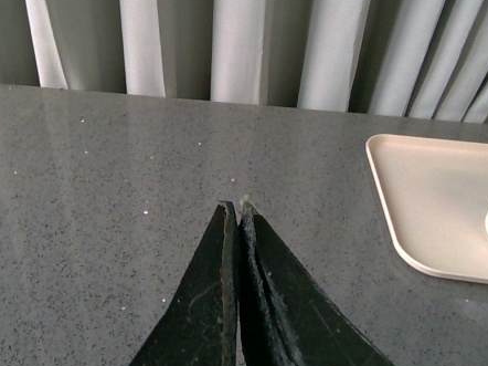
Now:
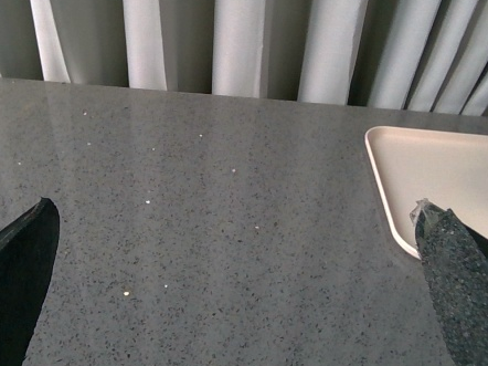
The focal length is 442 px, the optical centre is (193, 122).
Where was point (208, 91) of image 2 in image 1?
[206, 97]
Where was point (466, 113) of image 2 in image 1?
[468, 120]
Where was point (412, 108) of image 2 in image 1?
[413, 115]
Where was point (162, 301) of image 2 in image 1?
[160, 316]
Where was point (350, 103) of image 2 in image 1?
[351, 110]
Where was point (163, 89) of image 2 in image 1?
[162, 95]
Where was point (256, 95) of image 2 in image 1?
[256, 102]
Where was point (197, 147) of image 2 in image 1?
[195, 156]
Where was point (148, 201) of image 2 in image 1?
[146, 212]
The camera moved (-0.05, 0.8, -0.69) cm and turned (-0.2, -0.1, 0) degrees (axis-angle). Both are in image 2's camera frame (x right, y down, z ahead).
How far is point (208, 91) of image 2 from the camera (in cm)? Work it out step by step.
Match in image 1: (206, 97)
Lens distortion: small
With the camera's turn undone = (206, 97) rotated by (0.2, 0.1, 0) degrees = (207, 95)
Disparity in y = 95 − 91 = 4 px, too small to triangulate
Depth ≈ 70.5 cm
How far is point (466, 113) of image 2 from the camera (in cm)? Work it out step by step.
Match in image 1: (468, 120)
Lens distortion: small
With the camera's turn undone = (468, 120) rotated by (0.2, 0.1, 0) degrees = (469, 118)
Disparity in y = 118 − 113 = 5 px, too small to triangulate
Depth ≈ 63.0 cm
